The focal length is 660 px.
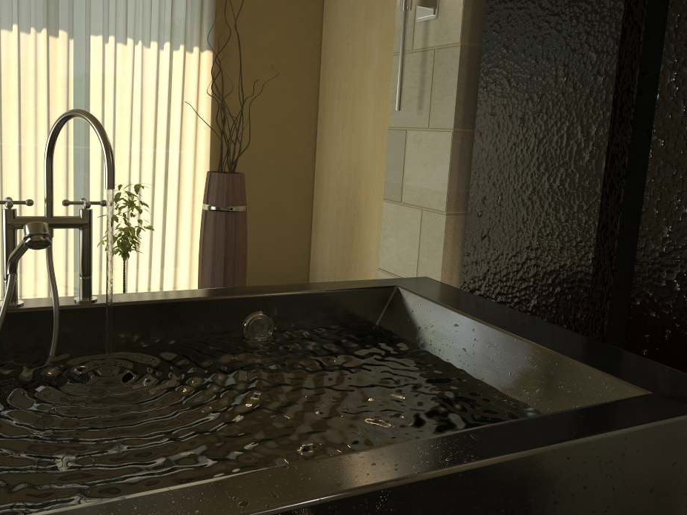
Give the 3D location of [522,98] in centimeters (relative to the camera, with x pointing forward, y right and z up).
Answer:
(211, 58, 52)

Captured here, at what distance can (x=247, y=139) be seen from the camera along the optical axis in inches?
156

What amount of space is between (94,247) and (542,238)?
2569mm

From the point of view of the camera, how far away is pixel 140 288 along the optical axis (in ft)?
12.5

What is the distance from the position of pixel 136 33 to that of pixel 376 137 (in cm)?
142

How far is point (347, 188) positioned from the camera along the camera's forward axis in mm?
3833

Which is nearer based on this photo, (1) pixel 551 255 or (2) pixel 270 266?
(1) pixel 551 255

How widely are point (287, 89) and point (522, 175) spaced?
2252mm

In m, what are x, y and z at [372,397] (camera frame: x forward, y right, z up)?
(1.41, 0.06, -0.30)

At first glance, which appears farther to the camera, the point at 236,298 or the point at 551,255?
the point at 551,255

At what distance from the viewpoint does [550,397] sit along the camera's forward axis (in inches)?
54.8

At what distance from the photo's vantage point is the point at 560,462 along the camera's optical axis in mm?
1000

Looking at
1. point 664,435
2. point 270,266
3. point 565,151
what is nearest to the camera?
point 664,435

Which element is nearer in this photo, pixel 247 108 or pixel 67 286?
pixel 67 286

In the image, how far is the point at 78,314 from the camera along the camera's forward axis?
1.57 m

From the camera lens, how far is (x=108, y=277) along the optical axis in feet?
4.63

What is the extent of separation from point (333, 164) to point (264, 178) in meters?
0.45

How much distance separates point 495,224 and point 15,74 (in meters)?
2.56

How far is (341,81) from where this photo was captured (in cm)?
386

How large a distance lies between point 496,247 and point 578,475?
1291 millimetres

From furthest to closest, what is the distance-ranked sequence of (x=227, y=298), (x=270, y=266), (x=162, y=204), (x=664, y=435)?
(x=270, y=266) → (x=162, y=204) → (x=227, y=298) → (x=664, y=435)

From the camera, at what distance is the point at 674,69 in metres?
1.64

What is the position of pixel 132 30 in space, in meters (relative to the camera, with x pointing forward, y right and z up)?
(3.53, -1.14, 1.23)
